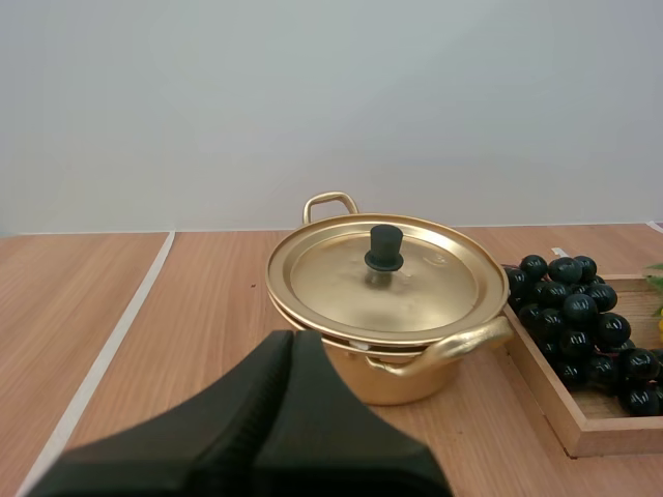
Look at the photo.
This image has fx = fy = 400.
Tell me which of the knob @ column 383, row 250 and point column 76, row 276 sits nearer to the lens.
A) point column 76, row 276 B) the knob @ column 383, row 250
B
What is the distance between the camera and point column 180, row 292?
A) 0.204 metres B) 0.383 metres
B
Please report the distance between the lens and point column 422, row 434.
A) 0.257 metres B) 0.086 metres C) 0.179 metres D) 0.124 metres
A
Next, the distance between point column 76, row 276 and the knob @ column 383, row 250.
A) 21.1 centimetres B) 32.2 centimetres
B
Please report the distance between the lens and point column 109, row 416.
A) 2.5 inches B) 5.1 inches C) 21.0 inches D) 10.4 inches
D
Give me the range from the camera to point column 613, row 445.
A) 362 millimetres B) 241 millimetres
B
